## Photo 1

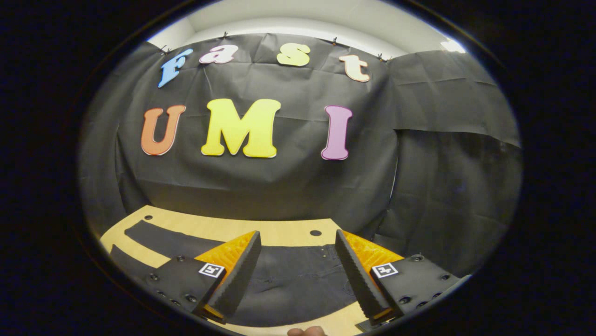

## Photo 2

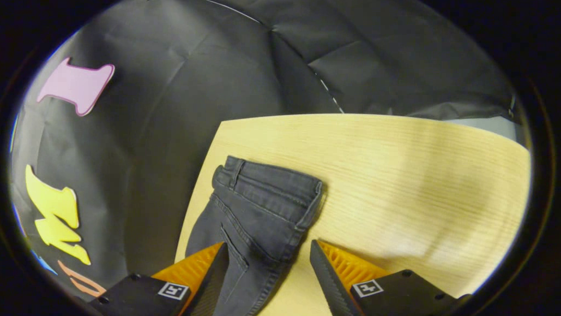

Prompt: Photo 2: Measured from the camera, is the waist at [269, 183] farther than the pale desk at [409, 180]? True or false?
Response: true

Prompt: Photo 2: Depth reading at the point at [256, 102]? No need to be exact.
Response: ~52 centimetres

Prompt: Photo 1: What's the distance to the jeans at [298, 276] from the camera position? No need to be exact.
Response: ~33 centimetres

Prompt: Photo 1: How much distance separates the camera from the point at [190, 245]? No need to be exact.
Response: ~39 centimetres

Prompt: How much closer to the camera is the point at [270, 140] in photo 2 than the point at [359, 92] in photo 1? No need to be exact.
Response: 47 centimetres

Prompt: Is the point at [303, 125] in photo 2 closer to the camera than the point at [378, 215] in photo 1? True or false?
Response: true

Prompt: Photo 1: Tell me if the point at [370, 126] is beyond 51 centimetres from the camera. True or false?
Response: true

